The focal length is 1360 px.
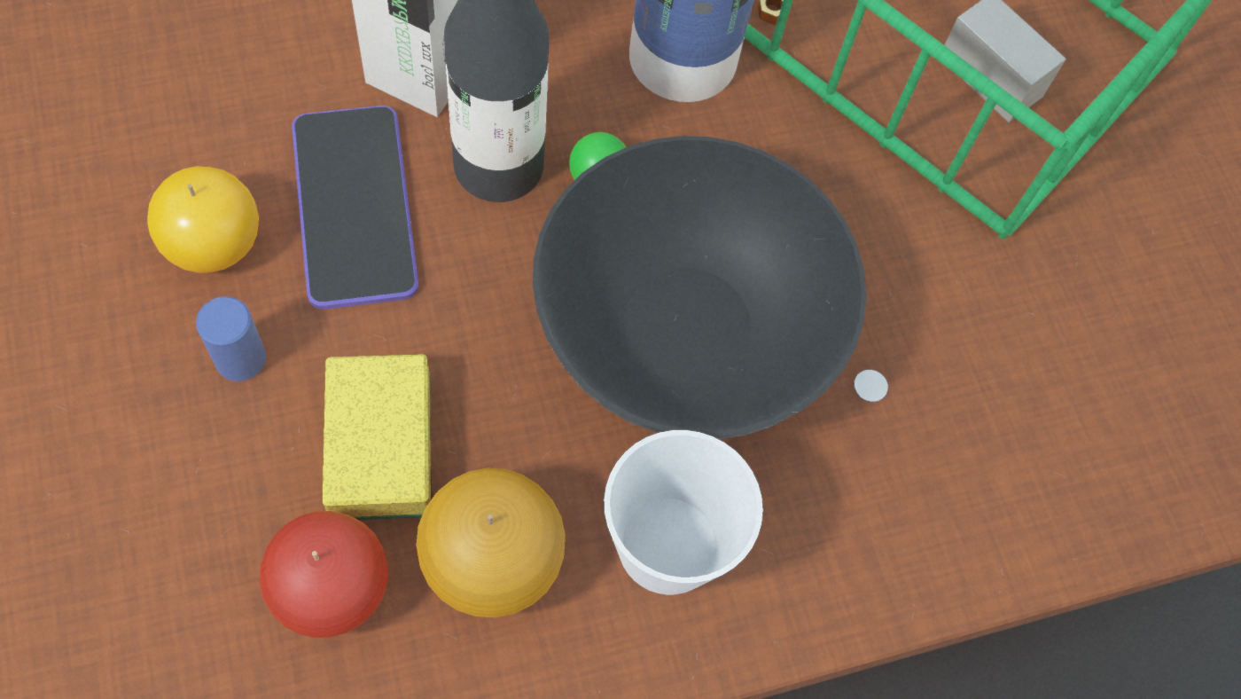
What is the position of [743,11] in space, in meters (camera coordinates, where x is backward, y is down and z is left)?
(-0.865, -0.214, -0.078)

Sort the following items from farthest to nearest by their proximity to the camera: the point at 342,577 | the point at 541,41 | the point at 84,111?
the point at 84,111, the point at 541,41, the point at 342,577

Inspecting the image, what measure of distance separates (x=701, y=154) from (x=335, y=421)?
278mm

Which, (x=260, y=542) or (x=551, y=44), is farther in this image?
(x=551, y=44)

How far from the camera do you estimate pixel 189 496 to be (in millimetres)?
796

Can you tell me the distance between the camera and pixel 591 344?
0.838m

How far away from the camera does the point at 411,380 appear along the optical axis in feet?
2.626

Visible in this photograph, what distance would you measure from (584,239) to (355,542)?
24.1cm

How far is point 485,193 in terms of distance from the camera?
0.883 m

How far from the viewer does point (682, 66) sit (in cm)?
89.8

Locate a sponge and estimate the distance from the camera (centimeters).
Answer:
[377,436], 78.5 centimeters

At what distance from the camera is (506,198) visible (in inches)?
34.95

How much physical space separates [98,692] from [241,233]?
0.902ft

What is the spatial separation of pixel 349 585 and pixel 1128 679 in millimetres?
1016

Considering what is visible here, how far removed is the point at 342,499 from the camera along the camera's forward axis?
768 millimetres

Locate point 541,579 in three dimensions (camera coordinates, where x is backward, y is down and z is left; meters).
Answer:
(-0.735, 0.124, 0.043)

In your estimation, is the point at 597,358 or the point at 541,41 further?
the point at 597,358

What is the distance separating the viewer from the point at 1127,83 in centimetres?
82.7

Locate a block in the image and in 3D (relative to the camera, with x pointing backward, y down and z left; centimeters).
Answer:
(1005, 51), at (-91.5, -20.0, -25.9)
